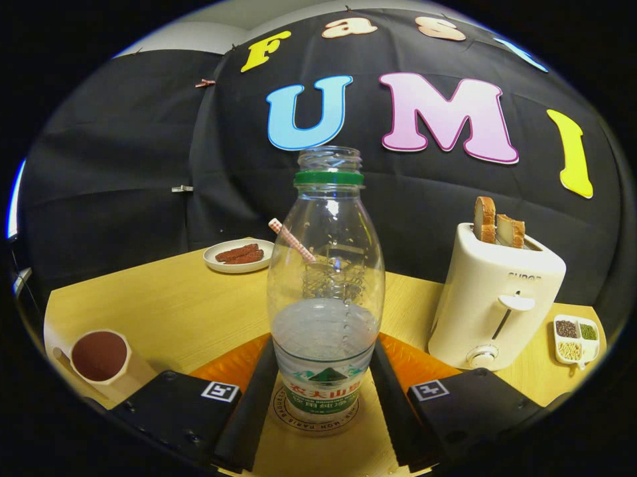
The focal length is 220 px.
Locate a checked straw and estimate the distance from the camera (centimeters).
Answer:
[287,235], 9.4 centimeters

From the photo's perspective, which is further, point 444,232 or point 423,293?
point 444,232

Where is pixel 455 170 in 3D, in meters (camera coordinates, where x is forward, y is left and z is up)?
(0.380, -0.292, 0.172)

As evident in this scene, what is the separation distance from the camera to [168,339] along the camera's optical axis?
0.220 metres

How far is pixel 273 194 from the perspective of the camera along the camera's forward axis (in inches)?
27.67

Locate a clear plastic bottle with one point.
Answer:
(326, 265)

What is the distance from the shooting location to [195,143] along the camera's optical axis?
83.9 centimetres

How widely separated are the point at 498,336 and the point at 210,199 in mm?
1064

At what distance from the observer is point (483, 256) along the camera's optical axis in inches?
5.07

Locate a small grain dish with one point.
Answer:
(576, 338)

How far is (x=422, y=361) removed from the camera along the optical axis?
0.296 ft

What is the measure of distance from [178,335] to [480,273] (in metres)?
0.365

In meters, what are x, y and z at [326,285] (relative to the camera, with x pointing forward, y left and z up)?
(0.088, -0.003, -0.022)

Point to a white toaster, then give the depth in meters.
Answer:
(493,298), 0.119 meters

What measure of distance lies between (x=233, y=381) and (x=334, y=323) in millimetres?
61

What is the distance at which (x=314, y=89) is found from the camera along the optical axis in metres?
0.517

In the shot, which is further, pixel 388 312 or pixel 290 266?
pixel 388 312

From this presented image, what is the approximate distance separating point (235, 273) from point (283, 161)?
0.418 m

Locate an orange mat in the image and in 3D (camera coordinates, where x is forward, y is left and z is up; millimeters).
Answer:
(231, 364), at (92, 48, -78)

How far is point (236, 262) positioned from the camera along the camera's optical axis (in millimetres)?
493

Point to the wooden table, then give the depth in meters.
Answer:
[174, 311], 0.293 meters

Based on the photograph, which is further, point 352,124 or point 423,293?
point 352,124

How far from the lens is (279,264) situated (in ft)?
0.312
